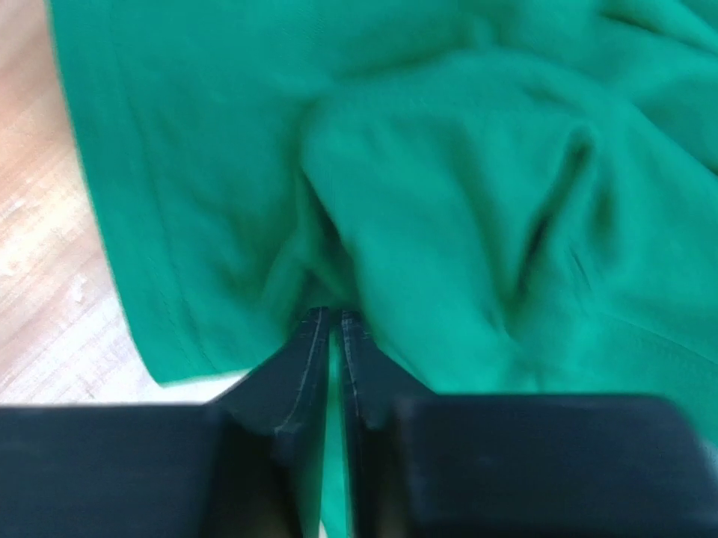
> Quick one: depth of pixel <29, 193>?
14.1 cm
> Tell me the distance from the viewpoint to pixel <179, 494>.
3.1 cm
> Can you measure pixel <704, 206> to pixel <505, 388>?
8.8 cm
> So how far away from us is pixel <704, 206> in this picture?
16.1 cm
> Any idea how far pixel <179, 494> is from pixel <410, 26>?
14.6 cm
